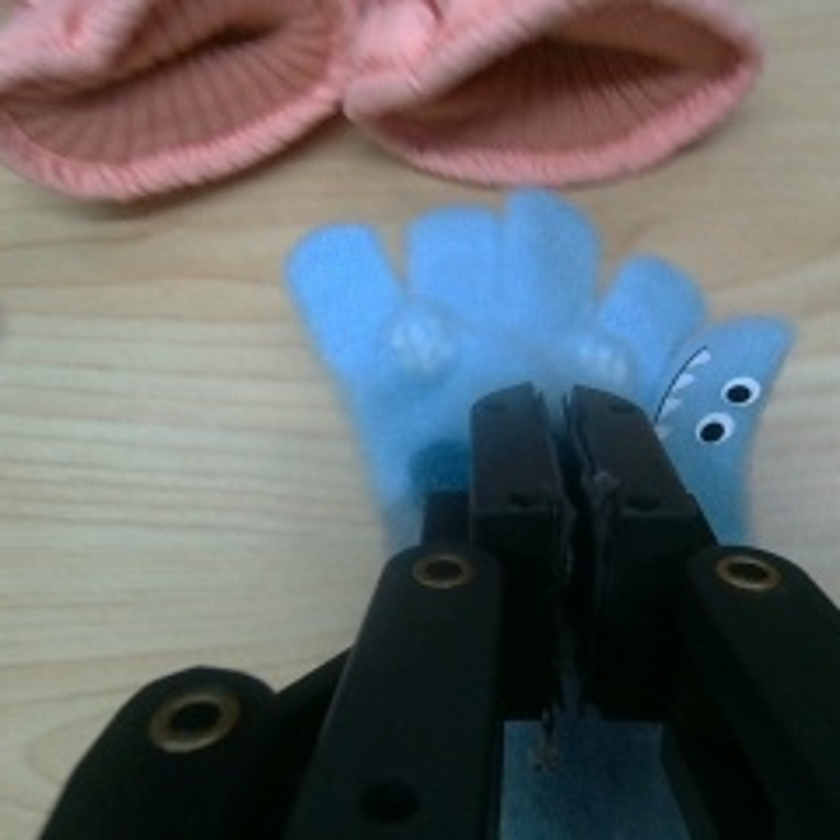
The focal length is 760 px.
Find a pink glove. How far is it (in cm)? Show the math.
Location: (519, 92)
Opposite edges: (348, 92), (743, 92)
Span in pixels = 743 − 348 = 395 px
Physical span ≈ 9.7 cm
Depth = focal length × physical span ÷ span in pixels = 760 × 9.7 ÷ 395 = 18.7 cm
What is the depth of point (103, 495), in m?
0.168
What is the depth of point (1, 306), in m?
0.199
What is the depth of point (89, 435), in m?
0.176
